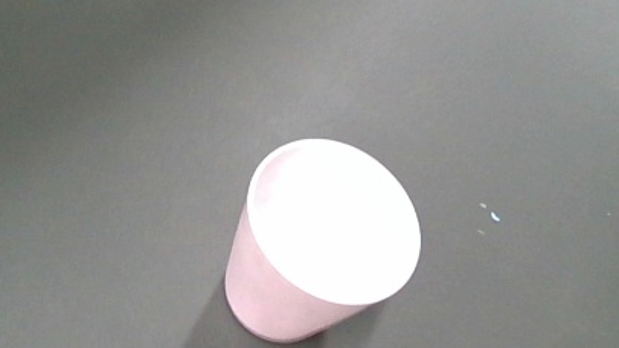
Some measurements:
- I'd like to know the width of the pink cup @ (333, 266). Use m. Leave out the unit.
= 0.089
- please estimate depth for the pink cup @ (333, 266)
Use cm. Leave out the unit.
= 24.8
